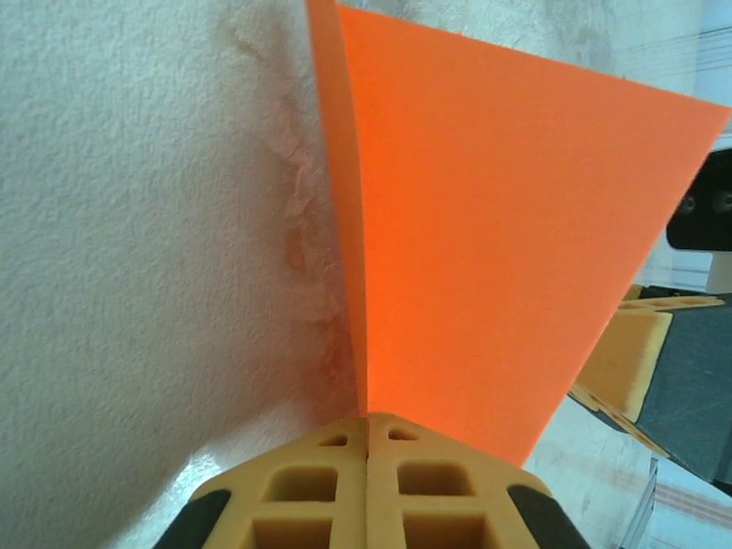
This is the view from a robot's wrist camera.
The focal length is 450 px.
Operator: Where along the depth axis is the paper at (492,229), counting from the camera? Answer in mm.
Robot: approx. 113 millimetres
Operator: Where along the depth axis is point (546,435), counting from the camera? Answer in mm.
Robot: approx. 259 millimetres
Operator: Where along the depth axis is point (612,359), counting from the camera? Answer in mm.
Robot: approx. 143 millimetres
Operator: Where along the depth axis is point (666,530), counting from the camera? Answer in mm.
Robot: approx. 648 millimetres
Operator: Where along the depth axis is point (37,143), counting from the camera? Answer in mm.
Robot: approx. 67 millimetres
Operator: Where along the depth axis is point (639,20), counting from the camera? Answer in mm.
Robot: approx. 320 millimetres
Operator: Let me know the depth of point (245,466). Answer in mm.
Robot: approx. 71 millimetres
